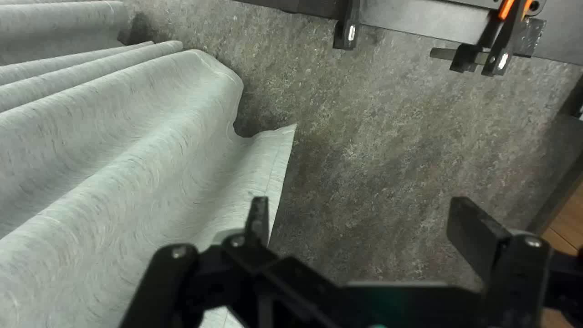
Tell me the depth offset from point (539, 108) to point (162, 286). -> -1.250 m
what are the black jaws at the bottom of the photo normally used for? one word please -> gripping
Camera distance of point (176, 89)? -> 0.941 m
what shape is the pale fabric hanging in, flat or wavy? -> wavy, with long folds
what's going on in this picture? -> a black gripper is held above a mottled grey surface, with folded pale grey fabric on the left and some black clamp-like parts along a bar at the top.
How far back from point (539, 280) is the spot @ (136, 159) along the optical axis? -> 0.456 m
